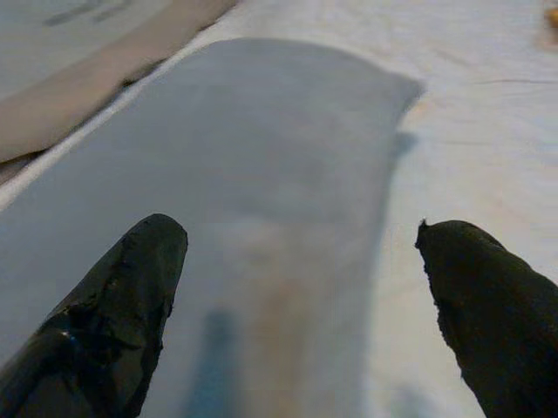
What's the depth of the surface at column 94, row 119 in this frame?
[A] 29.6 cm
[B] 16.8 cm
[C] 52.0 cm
[C]
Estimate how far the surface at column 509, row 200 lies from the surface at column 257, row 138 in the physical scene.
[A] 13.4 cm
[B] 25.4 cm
[B]
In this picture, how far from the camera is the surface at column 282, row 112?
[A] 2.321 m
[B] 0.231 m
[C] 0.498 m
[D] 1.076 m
[B]
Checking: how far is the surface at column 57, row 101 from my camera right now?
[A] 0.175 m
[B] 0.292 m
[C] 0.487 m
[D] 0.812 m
[C]
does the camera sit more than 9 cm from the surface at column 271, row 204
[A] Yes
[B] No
[A]
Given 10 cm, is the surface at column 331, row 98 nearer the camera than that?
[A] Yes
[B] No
[B]
